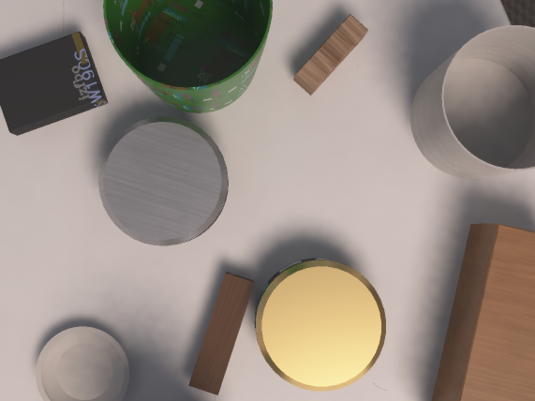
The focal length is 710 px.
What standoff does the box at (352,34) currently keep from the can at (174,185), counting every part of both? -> 7.2cm
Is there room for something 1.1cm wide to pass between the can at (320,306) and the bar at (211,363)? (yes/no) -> no
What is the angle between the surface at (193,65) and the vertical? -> 90 degrees
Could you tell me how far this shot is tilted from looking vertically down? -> 3 degrees
